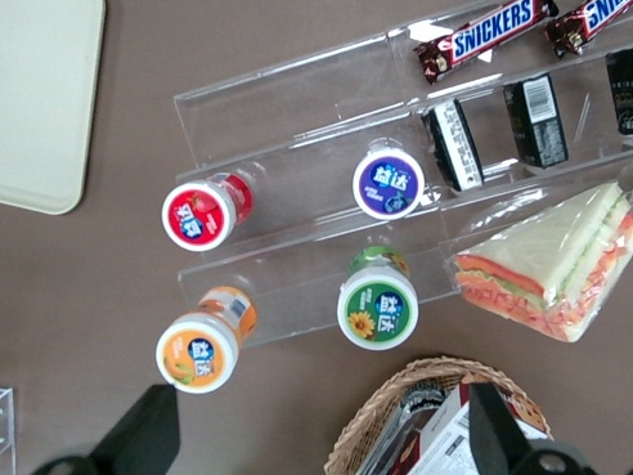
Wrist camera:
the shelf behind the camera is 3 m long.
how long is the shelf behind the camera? 3 m
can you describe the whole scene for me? a clear stepped rack sits on a brown surface, with snickers bars at the top, small black packs in the middle and white-capped bottles with colourful labels on the lower steps. a wrapped triangular sandwich is on the right, and a woven basket with some packages in it is near the bottom. part of a pale tray shows at the upper left, and two black gripper fingers reach in from the bottom edge.
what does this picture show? it's a view down onto a brown surface with a clear tiered rack holding snacks and small bottles, plus a wrapped sandwich and a wicker basket, with dark gripper fingers at the bottom.
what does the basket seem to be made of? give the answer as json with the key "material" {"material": "wicker"}
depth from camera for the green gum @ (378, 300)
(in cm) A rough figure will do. 33cm
